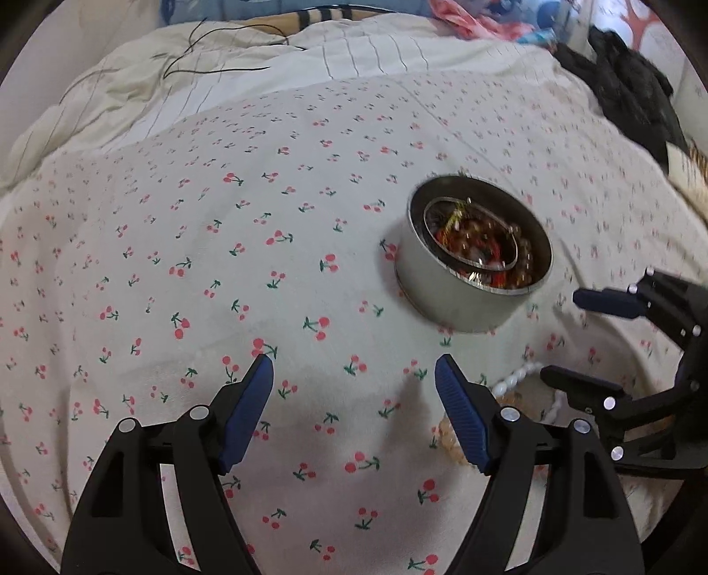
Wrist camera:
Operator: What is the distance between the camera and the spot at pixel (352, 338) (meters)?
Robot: 0.153
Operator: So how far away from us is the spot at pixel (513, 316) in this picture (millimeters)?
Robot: 162
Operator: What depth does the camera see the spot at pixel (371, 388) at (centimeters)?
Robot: 14.0
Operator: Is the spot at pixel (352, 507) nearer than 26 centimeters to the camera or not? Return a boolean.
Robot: True
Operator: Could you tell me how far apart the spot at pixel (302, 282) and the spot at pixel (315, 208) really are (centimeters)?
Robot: 6.6
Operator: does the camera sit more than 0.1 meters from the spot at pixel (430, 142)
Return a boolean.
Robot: True
